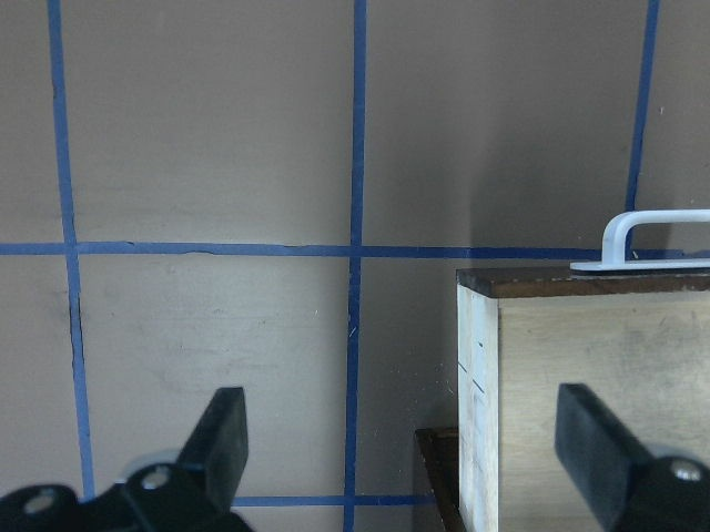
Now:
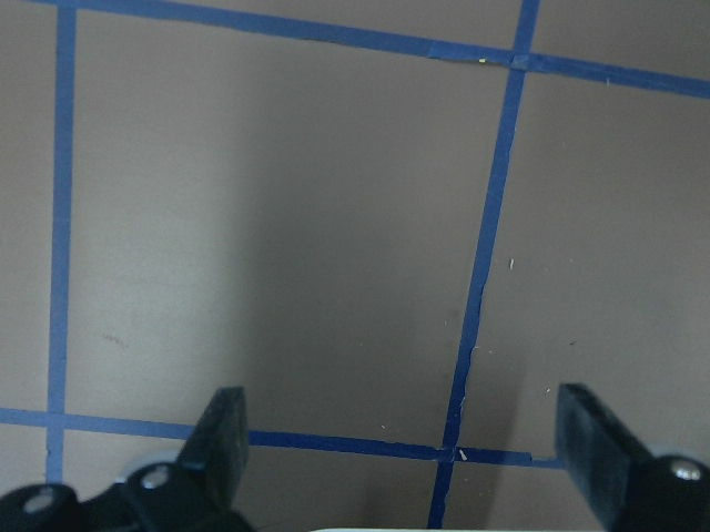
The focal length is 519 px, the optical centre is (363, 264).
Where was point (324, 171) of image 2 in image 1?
[532, 54]
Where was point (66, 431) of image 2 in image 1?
[361, 258]
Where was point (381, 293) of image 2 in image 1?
[573, 138]
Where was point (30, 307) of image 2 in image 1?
[337, 168]
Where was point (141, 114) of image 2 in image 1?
[410, 25]
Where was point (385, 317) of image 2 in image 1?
[577, 155]
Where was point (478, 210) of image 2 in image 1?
[637, 72]
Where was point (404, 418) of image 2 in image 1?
[593, 230]
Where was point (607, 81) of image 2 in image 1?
out of view
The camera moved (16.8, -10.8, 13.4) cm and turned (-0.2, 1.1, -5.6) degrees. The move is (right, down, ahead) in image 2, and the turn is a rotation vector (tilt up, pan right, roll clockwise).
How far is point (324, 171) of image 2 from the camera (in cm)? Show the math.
Same point in image 1: (532, 54)
Lens distortion: small
With the camera's turn undone = (532, 54) rotated by (0.2, -1.1, 5.6) degrees = (541, 70)
Parallax in x = 541 - 324 = 217 px
Pixels from centre = 541 - 363 = 178 px
Depth = (focal length * move right - pixels from centre * move ahead) / parallax = (519 * 16.8 - 178 * 13.4) / 217 = (8719.2 - 2385.2) / 217 = 6334 / 217 = 29.2 cm
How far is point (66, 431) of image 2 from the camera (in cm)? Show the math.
Same point in image 1: (361, 258)
Lens distortion: small
With the camera's turn undone = (361, 258) rotated by (0.2, -1.1, 5.6) degrees = (352, 256)
Parallax in x = 352 - 66 = 286 px
Pixels from centre = 352 - 363 = -11 px
Depth = (focal length * move right - pixels from centre * move ahead) / parallax = (519 * 16.8 - (-11) * 13.4) / 286 = (8719.2 - (-147.4)) / 286 = 8866.6 / 286 = 31.0 cm
